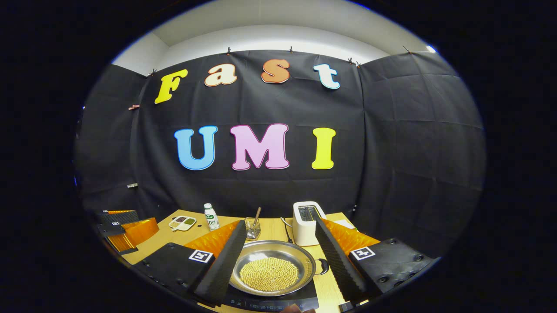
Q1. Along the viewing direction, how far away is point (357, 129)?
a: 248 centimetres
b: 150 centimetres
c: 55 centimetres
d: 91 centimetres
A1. d

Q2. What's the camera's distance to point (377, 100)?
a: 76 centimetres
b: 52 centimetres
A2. a

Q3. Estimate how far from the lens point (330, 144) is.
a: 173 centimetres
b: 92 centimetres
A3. b

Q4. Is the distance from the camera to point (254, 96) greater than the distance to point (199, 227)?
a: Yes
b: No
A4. a

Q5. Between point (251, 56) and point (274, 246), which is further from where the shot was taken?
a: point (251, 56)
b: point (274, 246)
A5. a

